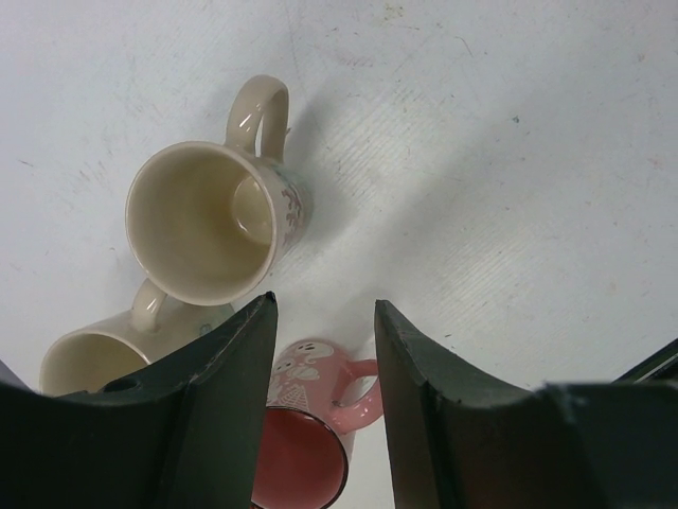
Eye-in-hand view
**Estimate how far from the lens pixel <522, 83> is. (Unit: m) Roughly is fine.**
0.32m

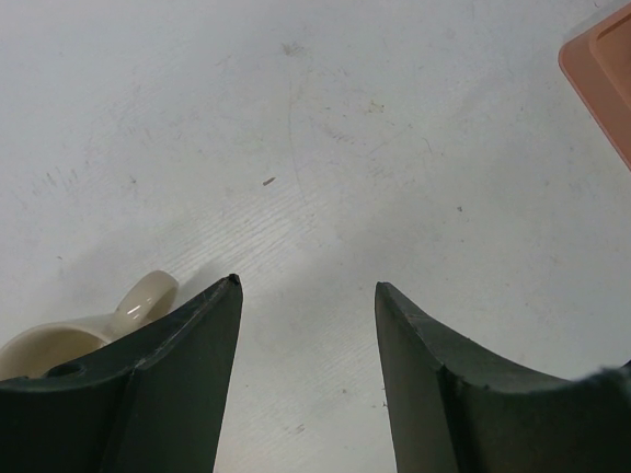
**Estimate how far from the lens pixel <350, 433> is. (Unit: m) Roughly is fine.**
0.40m

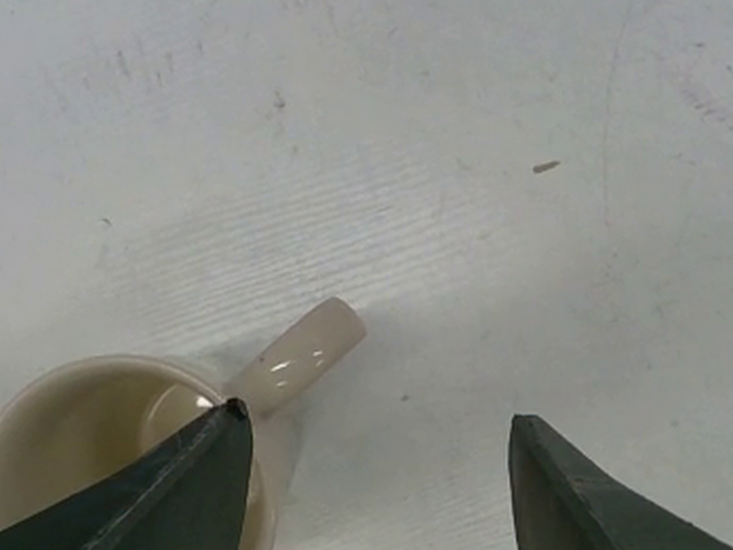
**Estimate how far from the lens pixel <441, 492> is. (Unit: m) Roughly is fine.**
0.38m

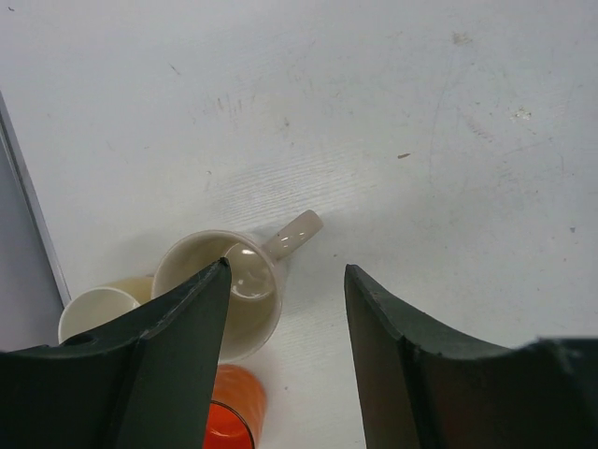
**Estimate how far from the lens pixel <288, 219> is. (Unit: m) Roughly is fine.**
0.38m

